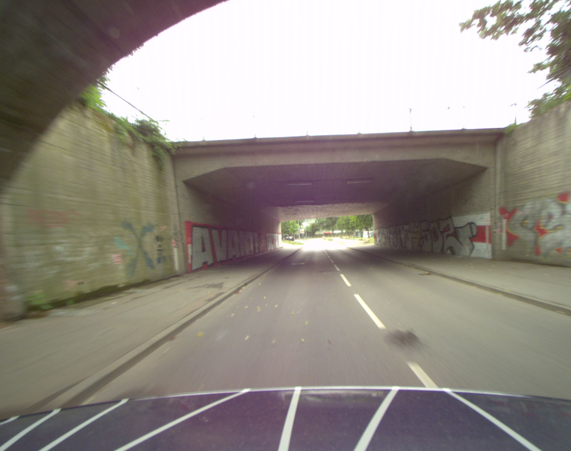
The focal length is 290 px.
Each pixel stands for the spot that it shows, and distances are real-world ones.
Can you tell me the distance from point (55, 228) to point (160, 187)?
17.5ft

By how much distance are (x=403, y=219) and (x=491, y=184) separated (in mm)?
13567

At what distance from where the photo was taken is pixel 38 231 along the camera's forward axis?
6772mm

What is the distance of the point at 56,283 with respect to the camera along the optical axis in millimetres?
6987

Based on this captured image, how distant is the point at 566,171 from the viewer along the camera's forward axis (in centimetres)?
910

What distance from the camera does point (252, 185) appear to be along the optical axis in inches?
679

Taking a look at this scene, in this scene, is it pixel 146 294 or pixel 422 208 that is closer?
pixel 146 294

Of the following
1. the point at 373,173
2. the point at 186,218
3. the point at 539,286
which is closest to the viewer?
the point at 539,286

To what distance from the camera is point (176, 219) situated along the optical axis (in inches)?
522

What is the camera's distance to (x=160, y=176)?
1240 cm

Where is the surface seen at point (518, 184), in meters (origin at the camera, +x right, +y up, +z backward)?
(9.46, 1.67, -11.35)

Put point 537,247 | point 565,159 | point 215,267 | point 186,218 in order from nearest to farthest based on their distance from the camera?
point 565,159 → point 537,247 → point 186,218 → point 215,267

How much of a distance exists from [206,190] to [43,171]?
28.8ft

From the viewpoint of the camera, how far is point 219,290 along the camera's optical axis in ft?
31.1

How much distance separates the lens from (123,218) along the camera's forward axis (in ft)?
31.8

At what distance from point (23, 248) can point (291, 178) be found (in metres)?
11.2

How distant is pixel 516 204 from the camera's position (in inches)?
451

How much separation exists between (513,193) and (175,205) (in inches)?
573

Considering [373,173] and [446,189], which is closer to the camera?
[373,173]

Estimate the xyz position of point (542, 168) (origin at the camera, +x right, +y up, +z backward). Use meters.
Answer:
(9.27, 2.02, -10.07)

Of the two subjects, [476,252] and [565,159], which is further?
[476,252]

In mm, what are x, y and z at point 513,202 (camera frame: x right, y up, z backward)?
(9498, 960, -11634)

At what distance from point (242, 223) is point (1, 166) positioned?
62.2 ft
